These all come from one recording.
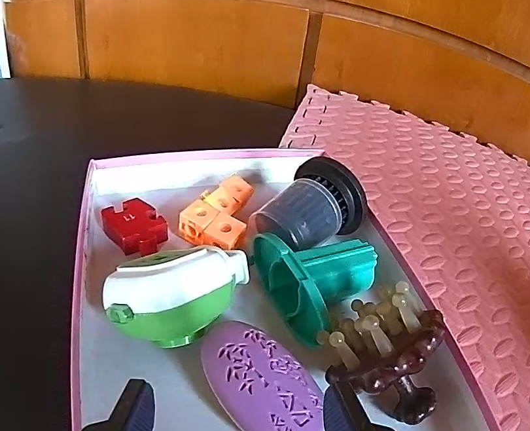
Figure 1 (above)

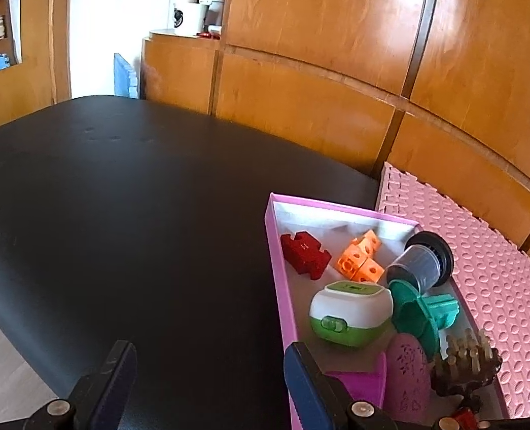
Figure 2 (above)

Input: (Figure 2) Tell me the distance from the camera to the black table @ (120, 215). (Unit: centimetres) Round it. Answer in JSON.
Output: {"value_cm": 33}
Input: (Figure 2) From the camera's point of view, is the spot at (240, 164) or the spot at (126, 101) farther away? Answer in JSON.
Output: {"value": "spot at (126, 101)"}
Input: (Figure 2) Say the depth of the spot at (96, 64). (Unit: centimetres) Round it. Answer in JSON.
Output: {"value_cm": 134}
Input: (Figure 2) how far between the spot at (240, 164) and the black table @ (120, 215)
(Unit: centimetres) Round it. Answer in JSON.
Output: {"value_cm": 22}
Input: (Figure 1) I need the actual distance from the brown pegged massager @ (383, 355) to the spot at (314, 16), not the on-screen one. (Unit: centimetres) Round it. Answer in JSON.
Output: {"value_cm": 49}
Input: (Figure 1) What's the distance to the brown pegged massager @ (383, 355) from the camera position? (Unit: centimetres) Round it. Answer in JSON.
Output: {"value_cm": 16}
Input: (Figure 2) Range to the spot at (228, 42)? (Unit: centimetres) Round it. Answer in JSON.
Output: {"value_cm": 60}
